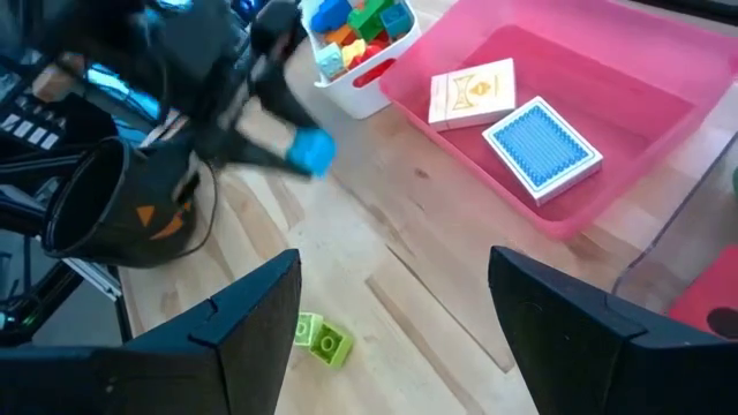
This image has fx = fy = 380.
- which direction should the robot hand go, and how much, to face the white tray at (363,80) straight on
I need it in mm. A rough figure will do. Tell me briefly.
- 16 mm left and 37 mm up to line up with the white tray at (363,80).
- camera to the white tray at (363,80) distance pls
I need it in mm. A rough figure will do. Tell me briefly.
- Close to 447 mm.
